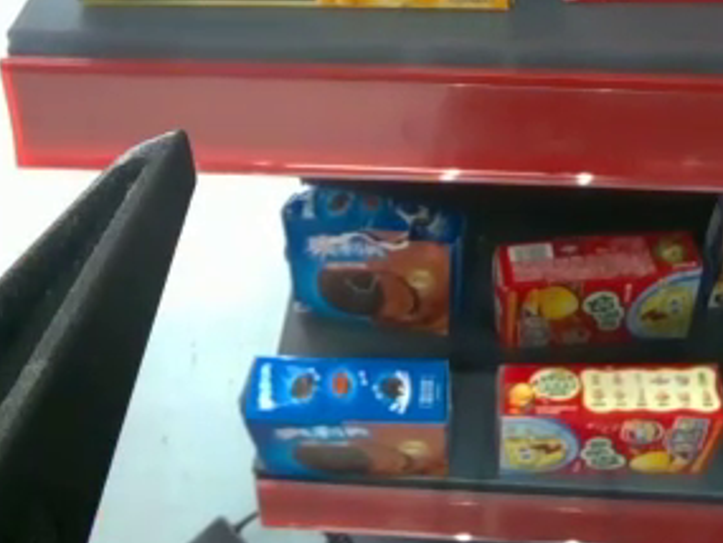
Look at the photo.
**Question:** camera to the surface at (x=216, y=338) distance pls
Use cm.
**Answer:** approximately 127.0 centimeters

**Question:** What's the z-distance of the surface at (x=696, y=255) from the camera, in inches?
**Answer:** approximately 22.4 inches

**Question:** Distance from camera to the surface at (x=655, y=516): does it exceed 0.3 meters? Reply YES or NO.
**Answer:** YES

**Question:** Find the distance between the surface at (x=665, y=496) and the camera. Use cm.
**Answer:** approximately 54.4 centimeters

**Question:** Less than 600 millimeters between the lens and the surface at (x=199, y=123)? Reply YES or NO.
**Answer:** YES

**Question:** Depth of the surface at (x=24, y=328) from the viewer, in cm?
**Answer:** approximately 9.6 centimeters

